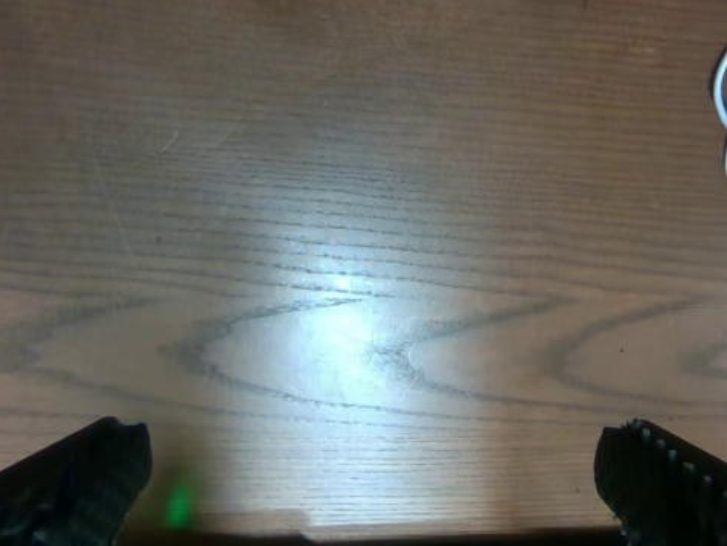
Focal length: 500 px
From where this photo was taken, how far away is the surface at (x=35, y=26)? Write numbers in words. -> Nineteen centimetres
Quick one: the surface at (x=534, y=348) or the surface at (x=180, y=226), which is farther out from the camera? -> The surface at (x=534, y=348)
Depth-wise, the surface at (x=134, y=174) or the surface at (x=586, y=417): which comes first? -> The surface at (x=134, y=174)
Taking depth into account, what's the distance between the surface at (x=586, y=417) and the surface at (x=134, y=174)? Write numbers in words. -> Twenty-nine centimetres
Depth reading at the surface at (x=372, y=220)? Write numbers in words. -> Twenty-four centimetres
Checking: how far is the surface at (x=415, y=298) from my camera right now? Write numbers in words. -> Twenty-six centimetres
